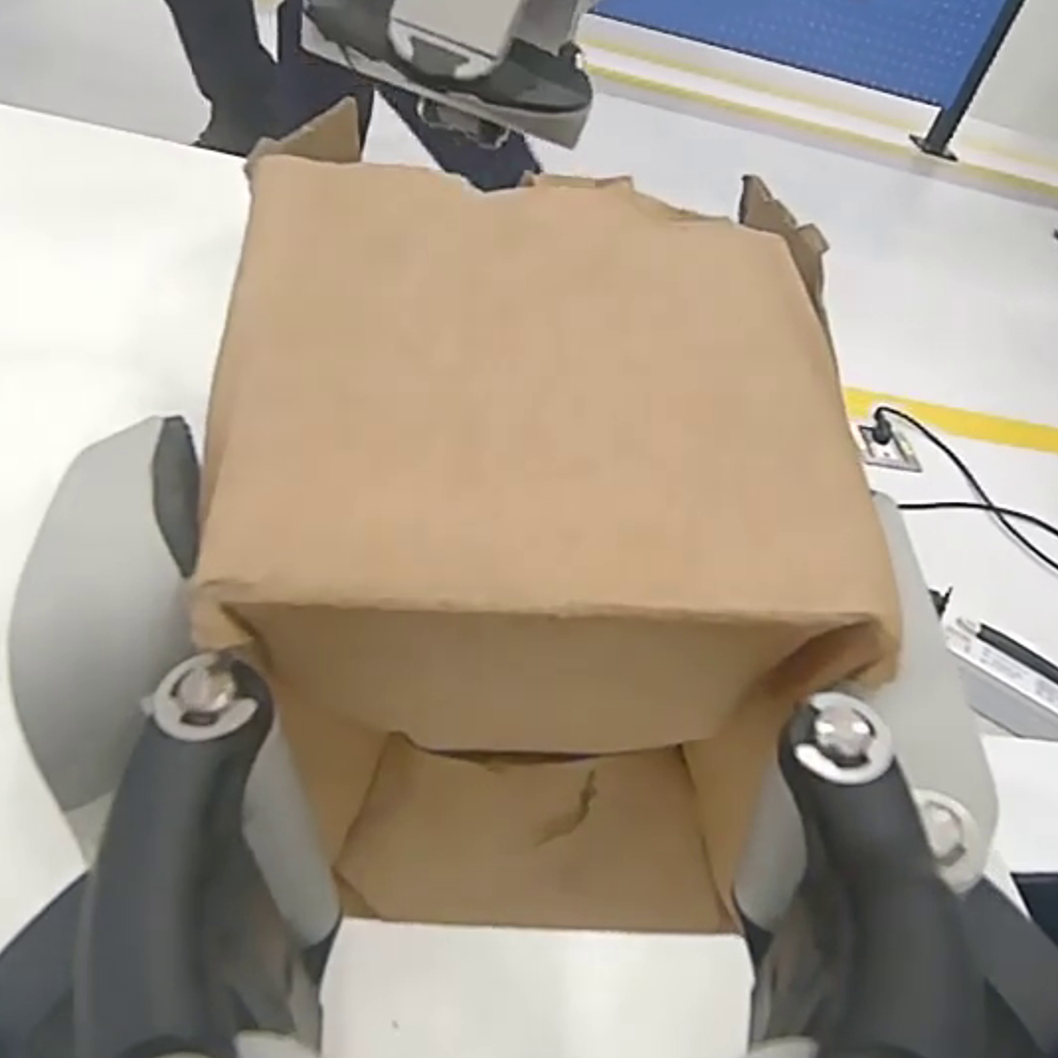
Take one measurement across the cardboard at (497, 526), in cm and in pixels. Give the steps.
Real span ≈ 7.3 cm
Opposite edges: (204, 499), (891, 564)
Apparent span = sqrt((891 - 204)^2 + (564 - 499)^2) = 690 px
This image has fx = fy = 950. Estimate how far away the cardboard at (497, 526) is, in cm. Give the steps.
Depth = focal length * real span / apparent span = 950 * 7.3 / 690 = 10.1 cm
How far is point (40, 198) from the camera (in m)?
0.49
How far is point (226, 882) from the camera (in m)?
0.08
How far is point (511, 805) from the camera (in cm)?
12.7
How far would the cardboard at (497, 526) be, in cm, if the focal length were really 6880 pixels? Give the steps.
Depth = focal length * real span / apparent span = 6880 * 7.3 / 690 = 72.8 cm
